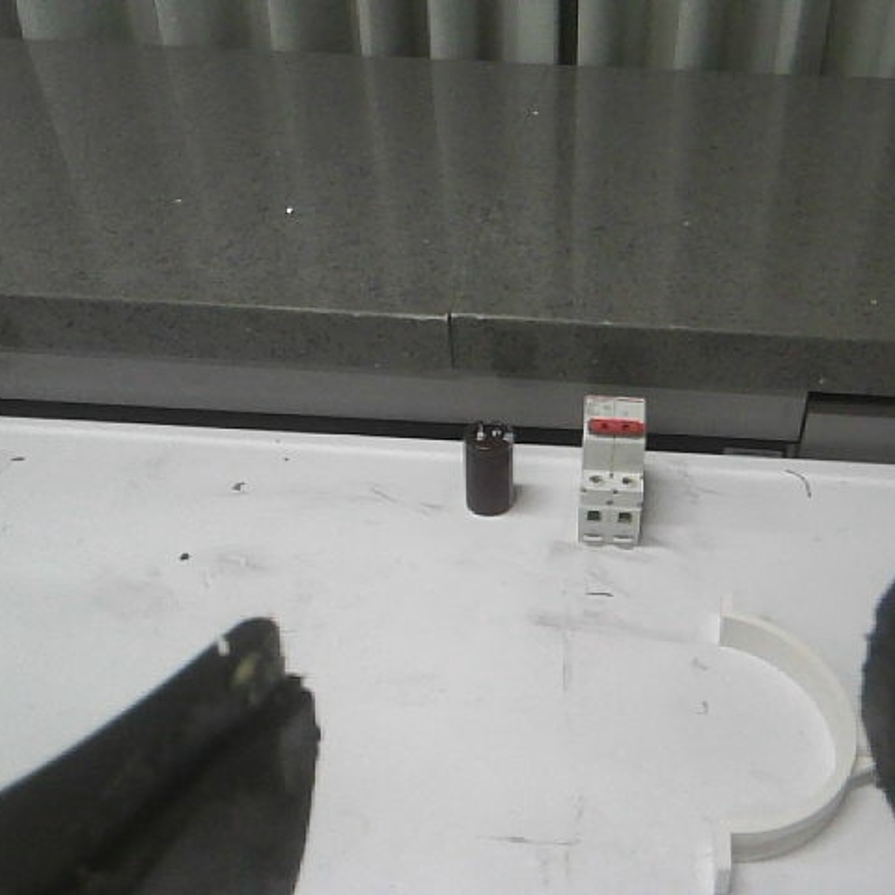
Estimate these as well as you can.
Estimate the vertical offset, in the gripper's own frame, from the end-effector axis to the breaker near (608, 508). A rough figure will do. Down: 15 centimetres.
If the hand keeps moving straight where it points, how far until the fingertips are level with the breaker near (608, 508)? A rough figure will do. 37 centimetres.
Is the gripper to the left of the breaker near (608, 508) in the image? Yes.
